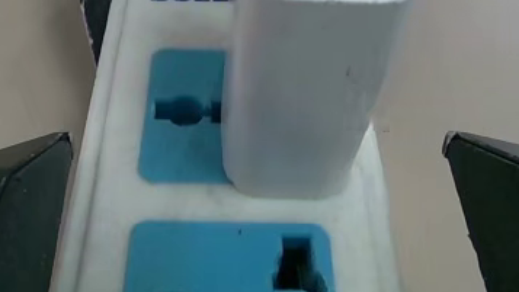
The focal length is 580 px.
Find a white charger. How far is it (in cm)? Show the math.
Location: (319, 21)
Edge pixels: (234, 15), (398, 26)
Size in pixels = √((398 − 234)² + (26 − 15)²) = 164 px
Actual size ≈ 2.2 cm
Distance from the camera = focal length × actual size / size in pixels = 580 × 2.2 / 164 = 7.8 cm
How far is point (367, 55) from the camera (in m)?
0.079
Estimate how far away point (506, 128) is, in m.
0.154
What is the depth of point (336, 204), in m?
0.103
